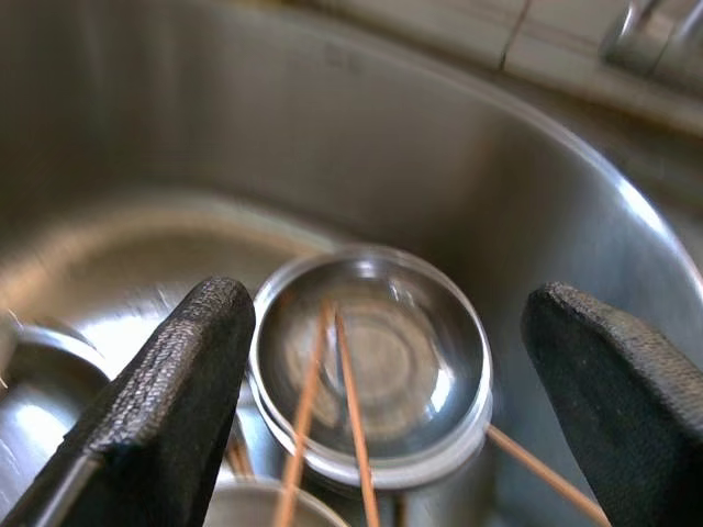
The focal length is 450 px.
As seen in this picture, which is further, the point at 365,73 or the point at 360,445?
the point at 365,73

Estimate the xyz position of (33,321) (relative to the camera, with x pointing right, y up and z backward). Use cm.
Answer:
(-23.3, -4.6, -32.4)

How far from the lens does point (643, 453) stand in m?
0.065

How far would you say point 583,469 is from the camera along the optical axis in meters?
0.079

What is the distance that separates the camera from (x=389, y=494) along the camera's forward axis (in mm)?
259

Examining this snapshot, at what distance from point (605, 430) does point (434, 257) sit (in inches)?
12.95

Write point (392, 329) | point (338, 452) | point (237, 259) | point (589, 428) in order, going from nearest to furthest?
point (589, 428) < point (338, 452) < point (392, 329) < point (237, 259)

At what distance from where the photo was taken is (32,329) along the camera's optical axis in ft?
0.996

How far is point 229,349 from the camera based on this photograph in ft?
0.265

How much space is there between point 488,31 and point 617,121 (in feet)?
0.412

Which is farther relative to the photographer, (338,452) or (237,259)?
(237,259)

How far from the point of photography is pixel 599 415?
0.074 meters

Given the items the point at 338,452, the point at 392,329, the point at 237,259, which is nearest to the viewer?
the point at 338,452

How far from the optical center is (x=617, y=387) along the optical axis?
0.229ft

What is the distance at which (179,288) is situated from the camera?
391 millimetres

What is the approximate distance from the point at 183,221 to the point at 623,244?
14.26 inches

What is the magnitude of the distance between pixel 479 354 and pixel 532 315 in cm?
22.6

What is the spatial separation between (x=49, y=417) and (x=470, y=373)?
27.5cm

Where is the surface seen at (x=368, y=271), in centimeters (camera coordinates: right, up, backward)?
(1.3, -1.1, -35.1)

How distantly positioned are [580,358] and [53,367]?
1.070ft

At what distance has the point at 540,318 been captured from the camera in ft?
0.307

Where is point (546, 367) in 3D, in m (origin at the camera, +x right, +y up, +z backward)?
(0.040, -0.023, -0.092)
